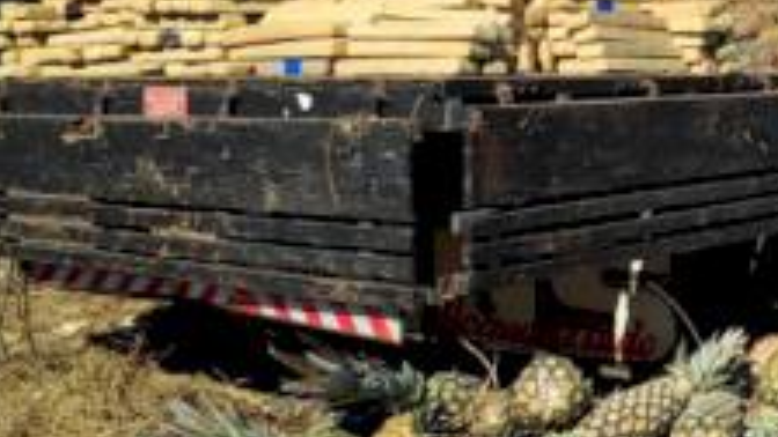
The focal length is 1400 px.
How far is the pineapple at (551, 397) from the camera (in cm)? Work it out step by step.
Edges: (509, 392), (592, 392)
Physical size: about 26.0 cm
Apparent size = 592 - 509 = 83 px
Depth = focal length * physical size / apparent size = 1400 * 26.0 / 83 = 438.6 cm
